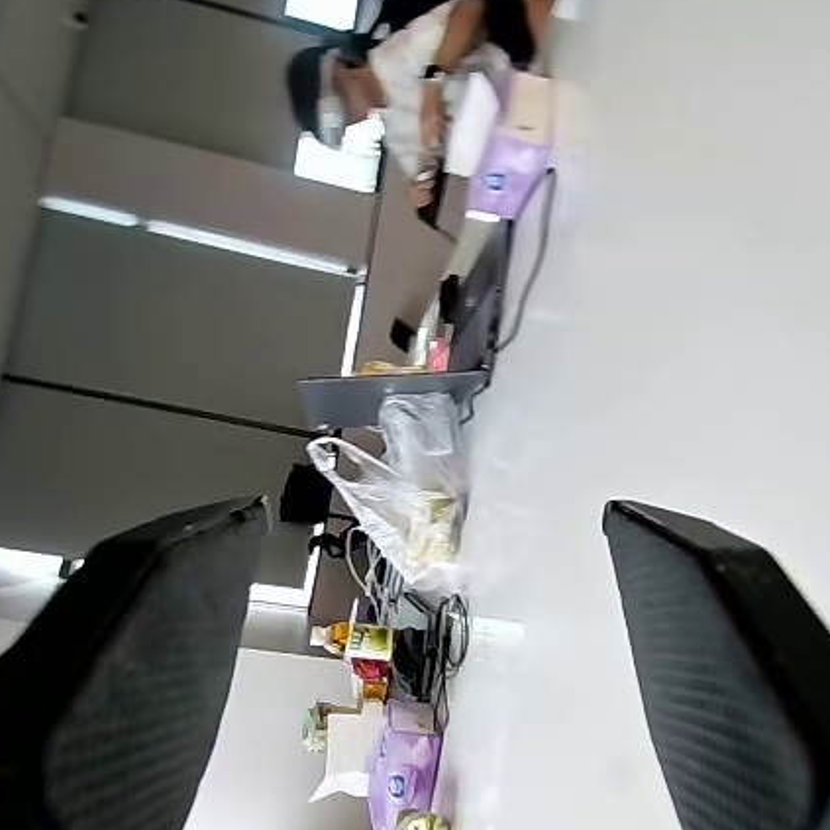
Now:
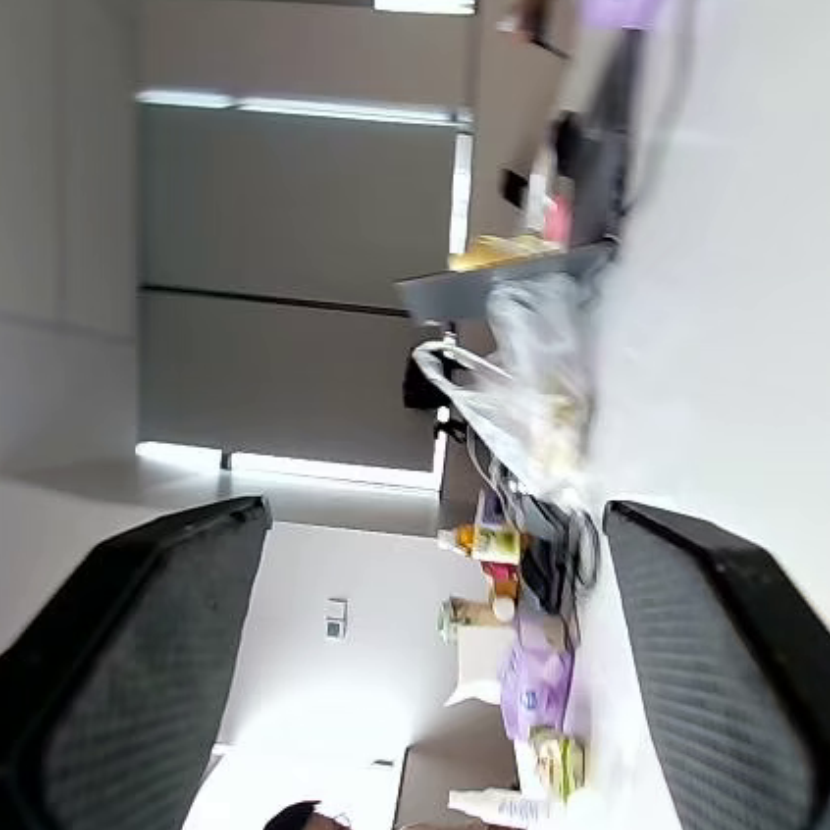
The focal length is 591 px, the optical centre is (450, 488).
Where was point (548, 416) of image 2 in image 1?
[427, 511]
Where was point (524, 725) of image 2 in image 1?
[392, 812]
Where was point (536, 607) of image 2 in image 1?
[407, 696]
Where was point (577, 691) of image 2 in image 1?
[444, 773]
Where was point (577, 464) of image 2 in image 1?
[451, 555]
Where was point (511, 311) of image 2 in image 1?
[398, 418]
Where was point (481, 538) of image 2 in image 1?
[355, 635]
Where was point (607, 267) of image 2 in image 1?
[483, 392]
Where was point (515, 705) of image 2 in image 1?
[382, 793]
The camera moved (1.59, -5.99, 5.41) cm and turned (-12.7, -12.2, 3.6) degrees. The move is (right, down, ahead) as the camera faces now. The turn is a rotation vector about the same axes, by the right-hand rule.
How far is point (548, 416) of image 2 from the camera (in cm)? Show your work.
Same point in image 1: (427, 511)
Lens distortion: small
Corrected for the turn = (427, 511) rotated by (12.7, 12.2, -3.6) degrees = (552, 375)
Disparity in y = 375 − 416 = -41 px
Pixels from centre = 375 − 488 = -113 px
Depth = (focal length × move down − pixels from centre × move ahead) / disparity = (591 × (-5.99) − (-113) × 5.41) / (-41) = (-3540.09 − (-611.33)) / (-41) = -2928.76 / (-41) = 71.4 cm
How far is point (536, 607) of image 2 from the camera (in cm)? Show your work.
Same point in image 1: (407, 696)
Lens distortion: small
Corrected for the turn = (407, 696) rotated by (12.7, 12.2, -3.6) degrees = (542, 556)
Disparity in y = 556 − 607 = -51 px
Pixels from centre = 556 − 488 = 68 px
Depth = (focal length × move down − pixels from centre × move ahead) / disparity = (591 × (-5.99) − 68 × 5.41) / (-51) = (-3540.09 − 367.88) / (-51) = -3907.97 / (-51) = 76.6 cm
